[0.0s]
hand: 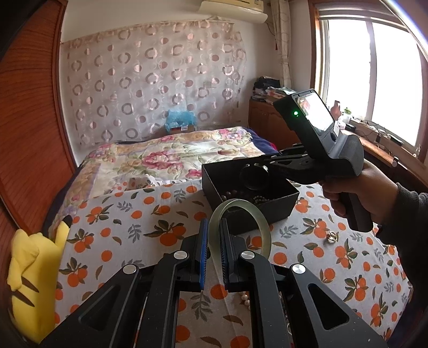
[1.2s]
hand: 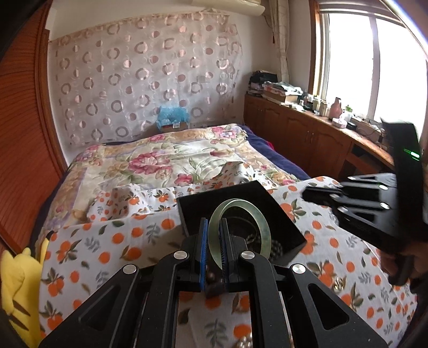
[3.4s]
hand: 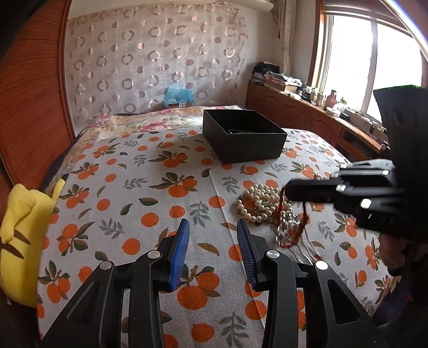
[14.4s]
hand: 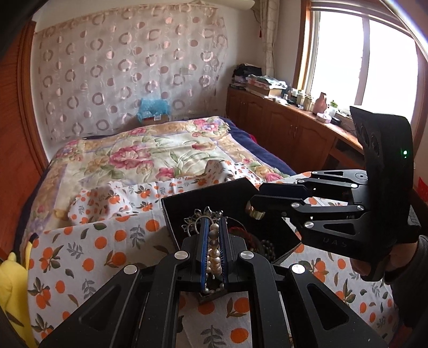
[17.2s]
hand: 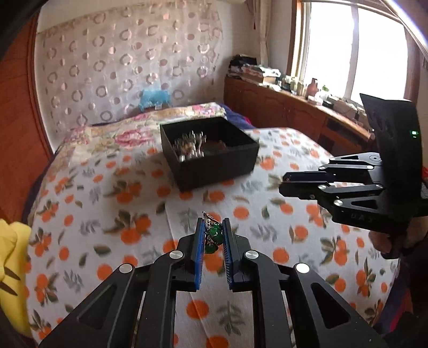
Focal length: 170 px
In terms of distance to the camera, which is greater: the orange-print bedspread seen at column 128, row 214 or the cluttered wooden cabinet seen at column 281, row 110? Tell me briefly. The cluttered wooden cabinet, it's more distant.
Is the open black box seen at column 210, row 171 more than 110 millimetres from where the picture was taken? yep
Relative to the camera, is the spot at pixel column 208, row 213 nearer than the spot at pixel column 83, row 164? yep
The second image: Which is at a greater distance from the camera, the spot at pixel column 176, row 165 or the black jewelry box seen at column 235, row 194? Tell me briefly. Looks like the spot at pixel column 176, row 165.
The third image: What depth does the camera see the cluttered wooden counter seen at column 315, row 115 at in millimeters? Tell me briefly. That's 1210 millimetres.
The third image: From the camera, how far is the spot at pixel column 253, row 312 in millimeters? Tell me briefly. The depth is 112 millimetres.
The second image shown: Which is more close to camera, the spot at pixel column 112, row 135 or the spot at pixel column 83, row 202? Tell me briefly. The spot at pixel column 83, row 202, it seems.
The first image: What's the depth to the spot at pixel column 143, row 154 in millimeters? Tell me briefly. The depth is 1121 millimetres.
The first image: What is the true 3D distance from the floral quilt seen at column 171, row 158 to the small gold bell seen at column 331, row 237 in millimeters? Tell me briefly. Close to 1008 millimetres.
